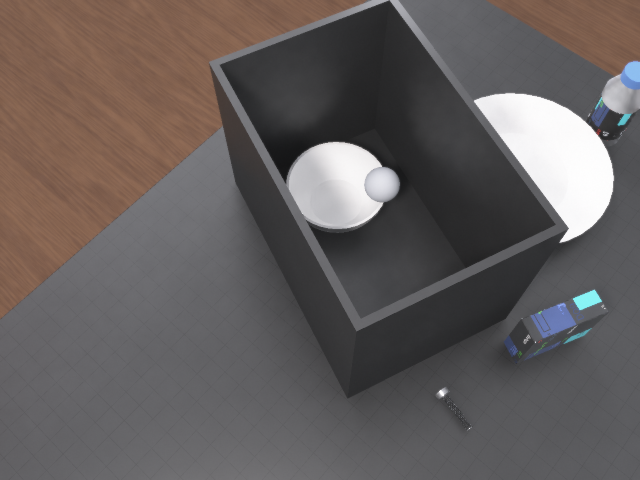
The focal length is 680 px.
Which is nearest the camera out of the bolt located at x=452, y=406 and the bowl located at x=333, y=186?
The bolt
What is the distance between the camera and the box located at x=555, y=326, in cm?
68 cm
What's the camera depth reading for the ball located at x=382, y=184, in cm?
74 cm
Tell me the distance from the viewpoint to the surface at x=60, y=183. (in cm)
180 cm
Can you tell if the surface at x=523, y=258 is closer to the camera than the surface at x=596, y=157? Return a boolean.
True
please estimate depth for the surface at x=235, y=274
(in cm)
79 cm
